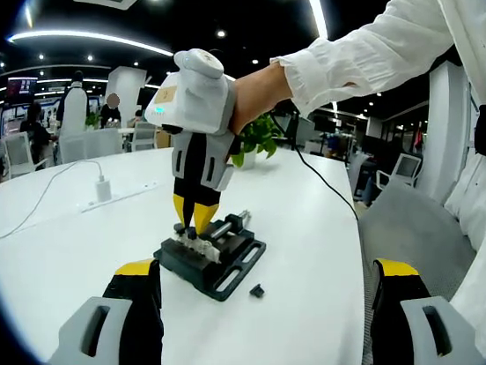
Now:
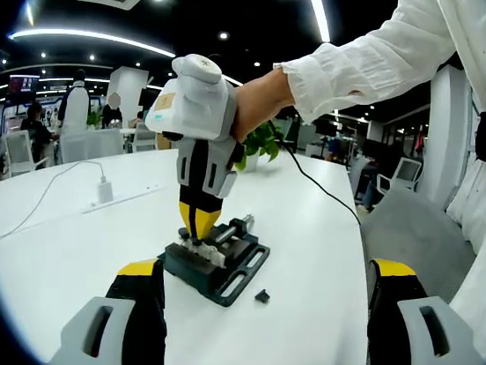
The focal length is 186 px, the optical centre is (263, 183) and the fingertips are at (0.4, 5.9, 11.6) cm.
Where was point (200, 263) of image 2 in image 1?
[195, 258]
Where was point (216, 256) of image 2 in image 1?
[210, 251]
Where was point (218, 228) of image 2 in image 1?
[214, 224]
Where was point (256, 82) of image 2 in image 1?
[254, 75]
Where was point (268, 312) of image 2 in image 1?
[264, 308]
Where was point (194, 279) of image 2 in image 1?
[189, 273]
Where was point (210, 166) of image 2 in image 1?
[209, 159]
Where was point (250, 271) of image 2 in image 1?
[246, 267]
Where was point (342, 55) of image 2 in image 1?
[336, 49]
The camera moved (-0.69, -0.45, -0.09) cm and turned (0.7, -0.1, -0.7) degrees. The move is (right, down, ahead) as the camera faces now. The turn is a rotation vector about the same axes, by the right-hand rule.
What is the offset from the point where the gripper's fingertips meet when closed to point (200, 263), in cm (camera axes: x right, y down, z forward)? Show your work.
Same point in image 1: (195, 258)
Lens distortion: too large to triangulate
Estimated depth ≈ 20.7 cm
Right of the camera ≈ -7.8 cm
Down from the camera ≈ 9.9 cm
Offset = (right, down, depth) - fingertips = (-7.8, 9.9, 20.7) - (0.4, 5.9, 11.6) = (-8.2, 4.0, 9.1) cm
Would closing now pinch that exact spot? no
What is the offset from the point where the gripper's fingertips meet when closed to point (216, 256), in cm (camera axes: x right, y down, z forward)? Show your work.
Same point in image 1: (210, 251)
Lens distortion: small
With the camera's turn undone = (210, 251) rotated by (-0.7, 0.1, 0.7) degrees = (209, 253)
Disparity in x = 209 - 216 = -7 px, too small to triangulate
Estimated depth ≈ 22.5 cm
Right of the camera ≈ -6.1 cm
Down from the camera ≈ 9.6 cm
Offset = (right, down, depth) - fingertips = (-6.1, 9.6, 22.5) - (0.4, 5.9, 11.6) = (-6.5, 3.7, 10.9) cm
Would closing now pinch that exact spot? no
